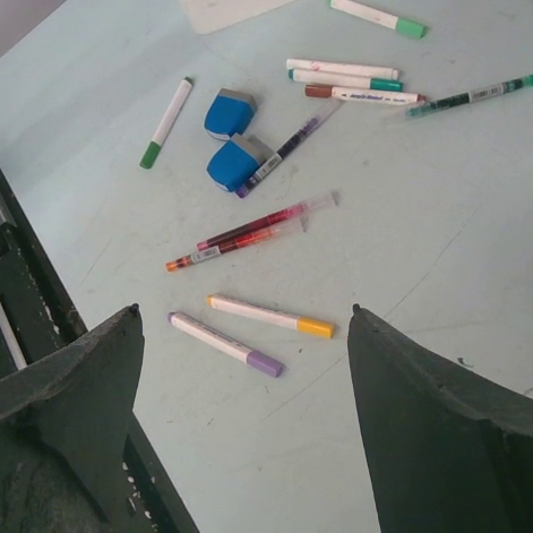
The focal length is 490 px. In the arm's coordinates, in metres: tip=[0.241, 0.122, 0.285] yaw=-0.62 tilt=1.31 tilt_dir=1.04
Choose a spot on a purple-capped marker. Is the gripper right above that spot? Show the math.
Purple-capped marker: at (190, 326)
Where the gripper would land: (354, 413)
Error right in the image ≈ -0.143 m
Error up in the image ≈ 0.081 m
Image right, in the arm's axes = (cos(yaw), sin(yaw)) = (cos(-0.62), sin(-0.62)) = (0.814, -0.581)
Image up, in the arm's axes = (-sin(yaw), cos(yaw)) = (0.581, 0.814)
Move = error right × image right + error up × image up = -0.143 × (0.814, -0.581) + 0.081 × (0.581, 0.814) = (-0.069, 0.149) m
New position = tip + move = (0.241, 0.122) + (-0.069, 0.149) = (0.172, 0.271) m
Distance to move = √((-0.069)² + 0.149²) = 0.164 m
Lined up (within 0.02 m)? 0.164 ≥ 0.02, so no
